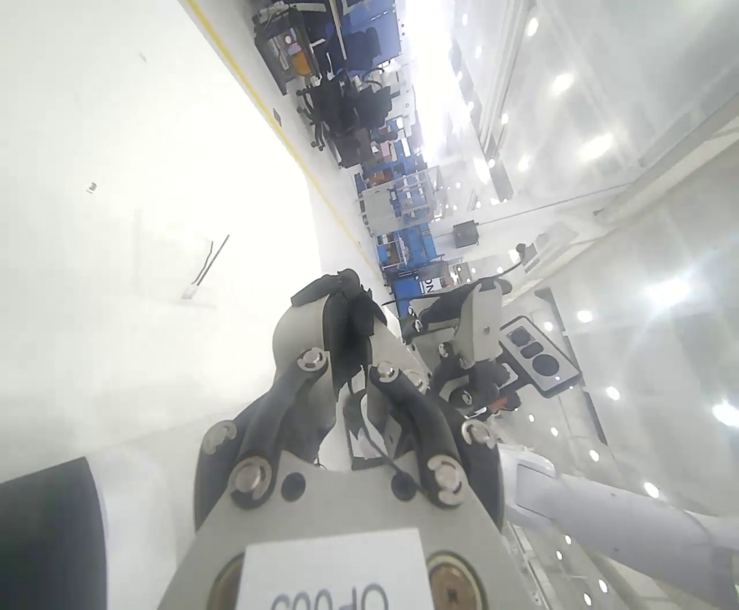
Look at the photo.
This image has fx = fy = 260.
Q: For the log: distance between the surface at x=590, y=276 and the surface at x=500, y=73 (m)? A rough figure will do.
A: 4.06 meters
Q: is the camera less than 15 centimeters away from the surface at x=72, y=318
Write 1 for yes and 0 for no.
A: 0
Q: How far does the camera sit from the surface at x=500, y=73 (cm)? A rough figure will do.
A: 467 centimeters
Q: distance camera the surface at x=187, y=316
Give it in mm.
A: 281 millimeters
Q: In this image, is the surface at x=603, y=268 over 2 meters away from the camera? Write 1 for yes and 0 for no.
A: 1
